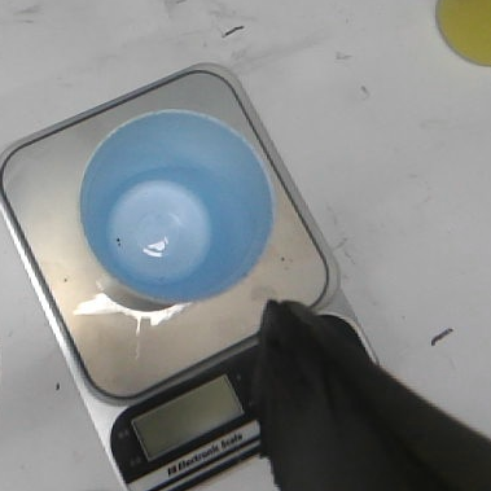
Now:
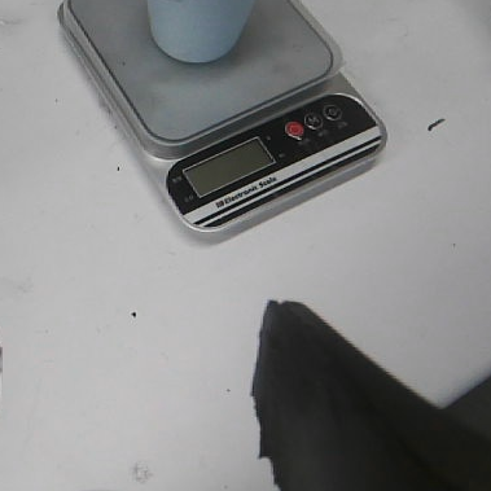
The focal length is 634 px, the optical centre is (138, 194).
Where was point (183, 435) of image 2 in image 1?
out of view
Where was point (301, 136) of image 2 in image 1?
hidden
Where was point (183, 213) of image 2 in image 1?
[127, 480]
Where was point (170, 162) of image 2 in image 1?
[116, 410]
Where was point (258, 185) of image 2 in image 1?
[220, 445]
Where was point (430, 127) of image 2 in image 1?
[434, 340]
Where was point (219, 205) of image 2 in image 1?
[171, 472]
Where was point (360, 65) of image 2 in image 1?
[364, 244]
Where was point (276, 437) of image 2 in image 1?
on the gripper
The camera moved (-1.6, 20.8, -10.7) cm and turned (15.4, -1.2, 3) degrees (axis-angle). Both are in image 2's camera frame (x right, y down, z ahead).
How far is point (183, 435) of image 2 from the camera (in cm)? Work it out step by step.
In image 1: out of view, so can't triangulate
Depth by eye ≈ 33.0 cm
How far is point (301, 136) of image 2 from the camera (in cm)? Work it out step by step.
In image 1: hidden, so can't triangulate
Depth by eye ≈ 39.4 cm
